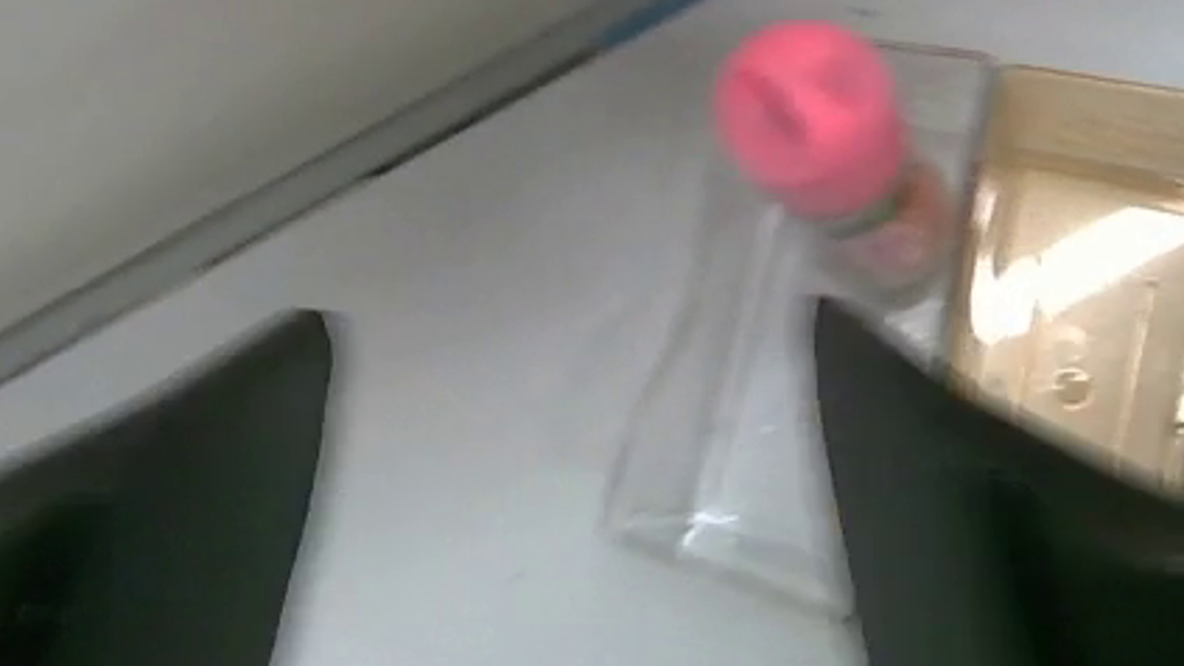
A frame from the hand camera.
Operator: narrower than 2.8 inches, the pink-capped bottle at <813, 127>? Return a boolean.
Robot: true
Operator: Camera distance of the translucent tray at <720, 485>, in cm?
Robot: Around 37.3 centimetres.
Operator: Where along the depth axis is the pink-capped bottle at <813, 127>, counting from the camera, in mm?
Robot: Somewhere near 252 millimetres.
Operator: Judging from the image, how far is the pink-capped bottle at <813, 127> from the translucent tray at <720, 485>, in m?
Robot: Somewhere around 0.167 metres.
